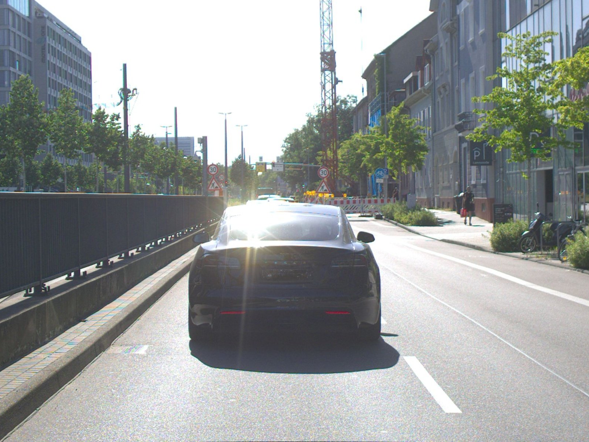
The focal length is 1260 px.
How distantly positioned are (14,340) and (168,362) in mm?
2132

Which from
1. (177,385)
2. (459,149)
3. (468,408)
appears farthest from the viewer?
(459,149)

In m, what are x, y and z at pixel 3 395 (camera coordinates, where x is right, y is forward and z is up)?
(-2.00, 8.67, -1.19)

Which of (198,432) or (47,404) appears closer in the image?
(198,432)

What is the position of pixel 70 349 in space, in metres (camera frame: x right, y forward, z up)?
(-2.02, 11.39, -1.15)

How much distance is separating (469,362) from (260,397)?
291 centimetres

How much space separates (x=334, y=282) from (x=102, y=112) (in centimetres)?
5618

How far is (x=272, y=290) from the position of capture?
11816 mm

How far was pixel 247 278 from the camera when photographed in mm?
11738

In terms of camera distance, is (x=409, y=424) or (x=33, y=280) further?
(x=33, y=280)

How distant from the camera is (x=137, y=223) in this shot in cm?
1964

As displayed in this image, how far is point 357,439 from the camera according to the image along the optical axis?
26.2 ft

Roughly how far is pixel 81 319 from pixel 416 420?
538 centimetres

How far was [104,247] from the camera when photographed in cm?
1607

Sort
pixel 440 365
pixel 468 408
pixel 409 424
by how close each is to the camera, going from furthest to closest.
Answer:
1. pixel 440 365
2. pixel 468 408
3. pixel 409 424

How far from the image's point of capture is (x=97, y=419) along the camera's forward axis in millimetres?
8723

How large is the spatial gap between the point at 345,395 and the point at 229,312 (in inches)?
88.4

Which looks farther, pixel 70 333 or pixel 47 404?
pixel 70 333

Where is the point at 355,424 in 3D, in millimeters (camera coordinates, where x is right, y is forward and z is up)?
(409, 8540, -1368)

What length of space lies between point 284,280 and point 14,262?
2542 millimetres

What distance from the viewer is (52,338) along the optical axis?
1150cm

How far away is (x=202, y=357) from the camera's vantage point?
1205 centimetres

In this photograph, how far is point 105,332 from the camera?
1276 centimetres
